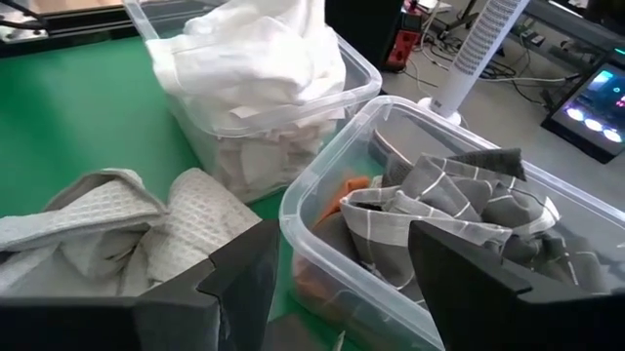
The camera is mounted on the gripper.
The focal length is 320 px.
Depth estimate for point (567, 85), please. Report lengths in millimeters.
2436
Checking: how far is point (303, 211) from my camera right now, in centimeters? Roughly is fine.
21
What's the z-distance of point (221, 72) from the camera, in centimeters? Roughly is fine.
26
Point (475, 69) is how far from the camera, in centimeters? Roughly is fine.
183
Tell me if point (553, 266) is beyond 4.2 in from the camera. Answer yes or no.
Yes.
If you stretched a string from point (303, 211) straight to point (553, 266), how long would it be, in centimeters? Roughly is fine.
21
